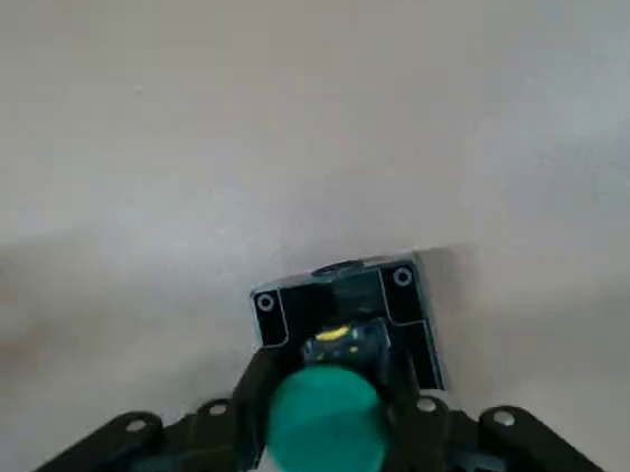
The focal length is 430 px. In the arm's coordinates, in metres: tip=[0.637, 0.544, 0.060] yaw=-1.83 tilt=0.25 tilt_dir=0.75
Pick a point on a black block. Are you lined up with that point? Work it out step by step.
Black block: at (416, 334)
Going straight down, the gripper lands at: (335, 363)
Gap right in the image ≈ 0.027 m
Gap up in the image ≈ 0.007 m
Image right, in the arm's axes = (cos(yaw), sin(yaw)) = (cos(-1.83), sin(-1.83)) = (-0.256, -0.967)
Image up, in the arm's axes = (-sin(yaw), cos(yaw)) = (0.967, -0.256)
Move = gap right × image right + gap up × image up = 0.027 × (-0.256, -0.967) + 0.007 × (0.967, -0.256) = (0.000, -0.028) m
Goal = tip + move = (0.637, 0.544) + (0.000, -0.028) = (0.637, 0.516) m
Distance to move = √(0.000² + (-0.028)²) = 0.028 m
Lined up (within 0.02 m)? 0.028 ≥ 0.02, so no
